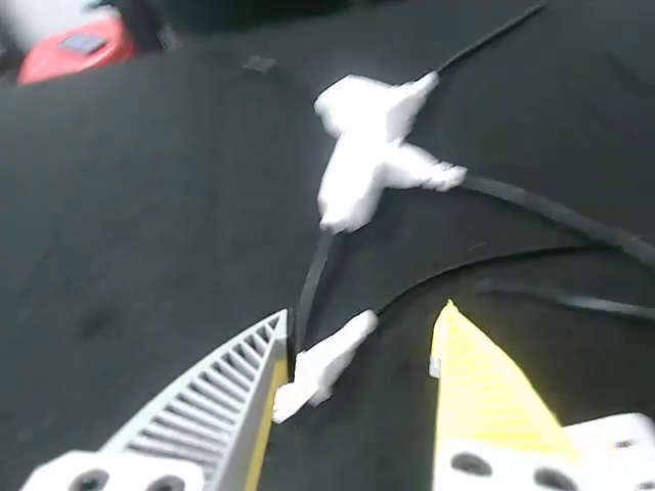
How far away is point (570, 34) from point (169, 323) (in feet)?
0.980

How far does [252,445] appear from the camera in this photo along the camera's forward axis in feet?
0.300

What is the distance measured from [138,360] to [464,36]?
0.282m

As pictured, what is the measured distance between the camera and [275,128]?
0.966ft

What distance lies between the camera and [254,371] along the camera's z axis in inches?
3.89

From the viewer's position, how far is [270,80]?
324 mm

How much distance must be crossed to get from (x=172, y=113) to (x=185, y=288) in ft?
0.481

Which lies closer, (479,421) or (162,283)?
(479,421)

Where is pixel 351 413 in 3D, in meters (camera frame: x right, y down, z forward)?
(0.014, 0.068, 0.184)

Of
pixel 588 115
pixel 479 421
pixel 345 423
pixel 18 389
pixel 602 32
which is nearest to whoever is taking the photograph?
pixel 479 421

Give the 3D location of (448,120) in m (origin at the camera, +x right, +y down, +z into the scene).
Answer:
(0.077, -0.069, 0.271)

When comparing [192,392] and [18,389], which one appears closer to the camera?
[192,392]

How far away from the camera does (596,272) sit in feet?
0.662

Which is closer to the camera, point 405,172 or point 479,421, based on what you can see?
point 479,421

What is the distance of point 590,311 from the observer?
0.192m

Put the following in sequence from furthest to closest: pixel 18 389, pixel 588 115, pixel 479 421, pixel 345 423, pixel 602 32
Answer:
1. pixel 602 32
2. pixel 588 115
3. pixel 18 389
4. pixel 345 423
5. pixel 479 421

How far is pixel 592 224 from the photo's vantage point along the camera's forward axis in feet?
0.709

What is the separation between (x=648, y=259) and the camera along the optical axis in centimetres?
20.2

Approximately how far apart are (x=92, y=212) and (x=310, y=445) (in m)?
0.189

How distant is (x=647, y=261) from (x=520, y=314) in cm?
6.2

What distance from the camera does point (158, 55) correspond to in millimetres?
368

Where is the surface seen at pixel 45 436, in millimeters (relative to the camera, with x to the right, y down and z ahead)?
(-116, 84, 200)
